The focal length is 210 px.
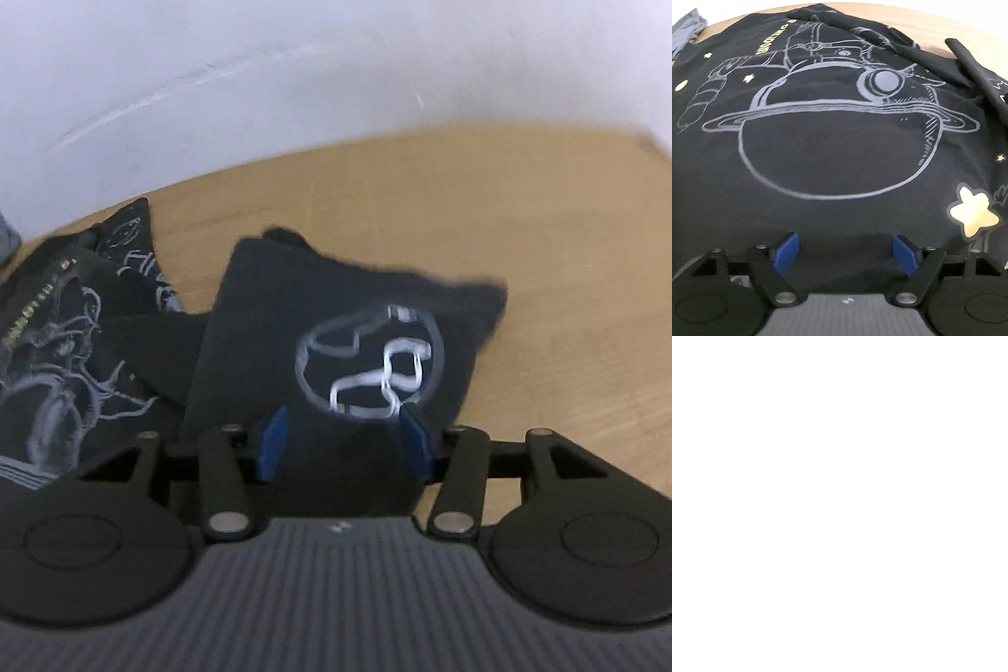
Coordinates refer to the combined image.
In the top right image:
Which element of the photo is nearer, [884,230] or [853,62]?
[884,230]

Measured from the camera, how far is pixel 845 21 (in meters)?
0.32

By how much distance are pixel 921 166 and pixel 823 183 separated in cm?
9.1

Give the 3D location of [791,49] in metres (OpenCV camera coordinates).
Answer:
(-0.082, -0.197, 0.293)

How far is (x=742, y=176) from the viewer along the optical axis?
0.18m

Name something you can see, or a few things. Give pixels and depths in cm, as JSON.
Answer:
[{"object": "pale yellow star", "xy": [972, 213], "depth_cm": 16.0}, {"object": "wooden table", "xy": [976, 41], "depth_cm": 40.0}, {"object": "black T-shirt", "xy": [820, 163], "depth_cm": 18.5}]

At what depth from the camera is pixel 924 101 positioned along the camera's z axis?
9.01 inches

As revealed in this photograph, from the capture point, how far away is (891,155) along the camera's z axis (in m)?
0.19

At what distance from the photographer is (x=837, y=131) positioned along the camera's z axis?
0.666 feet

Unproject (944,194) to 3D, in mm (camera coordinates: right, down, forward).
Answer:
(95, 23, 169)

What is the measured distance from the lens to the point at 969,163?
18.6cm

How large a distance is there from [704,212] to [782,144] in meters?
0.10

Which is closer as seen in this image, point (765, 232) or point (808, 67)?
point (765, 232)

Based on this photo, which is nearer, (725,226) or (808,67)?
(725,226)

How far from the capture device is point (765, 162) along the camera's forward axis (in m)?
0.19

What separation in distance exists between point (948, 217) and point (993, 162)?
10.0 centimetres

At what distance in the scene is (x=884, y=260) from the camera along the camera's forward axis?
0.14m

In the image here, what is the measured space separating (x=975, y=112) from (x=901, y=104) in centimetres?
10.7
